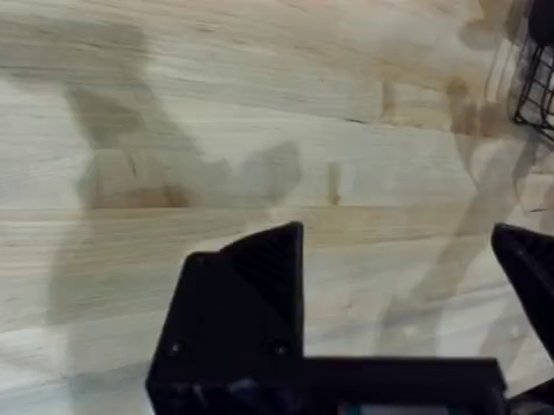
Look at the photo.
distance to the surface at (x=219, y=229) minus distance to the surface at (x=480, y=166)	-6.7in.
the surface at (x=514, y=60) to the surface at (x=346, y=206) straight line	12.9in.
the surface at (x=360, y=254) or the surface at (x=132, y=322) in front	The surface at (x=132, y=322).
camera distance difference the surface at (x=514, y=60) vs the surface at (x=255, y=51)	7.0in.
